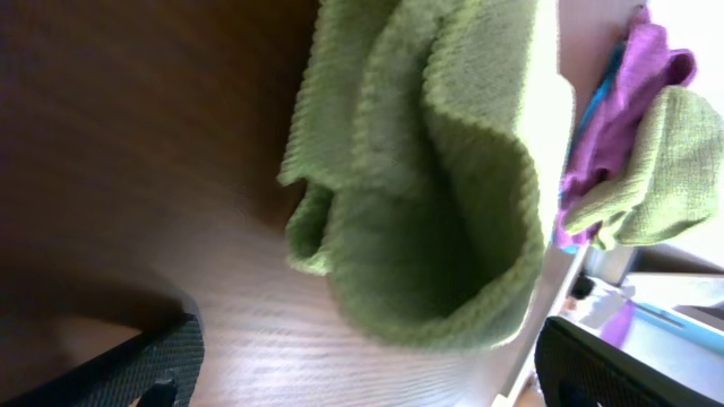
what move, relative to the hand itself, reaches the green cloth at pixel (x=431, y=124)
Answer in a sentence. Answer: I'd say 15 mm right, 54 mm up and 4 mm forward.
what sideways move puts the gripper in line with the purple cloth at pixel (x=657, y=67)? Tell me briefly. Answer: 290 mm right.
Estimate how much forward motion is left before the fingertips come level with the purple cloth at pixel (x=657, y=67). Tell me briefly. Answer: The purple cloth at pixel (x=657, y=67): 313 mm.
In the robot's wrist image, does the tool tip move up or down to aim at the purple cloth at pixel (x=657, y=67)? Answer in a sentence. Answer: Head up to aim at the purple cloth at pixel (x=657, y=67).
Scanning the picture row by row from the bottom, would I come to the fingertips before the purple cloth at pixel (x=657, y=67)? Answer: Yes.
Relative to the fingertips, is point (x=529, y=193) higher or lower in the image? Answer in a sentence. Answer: Point (x=529, y=193) is higher in the image.
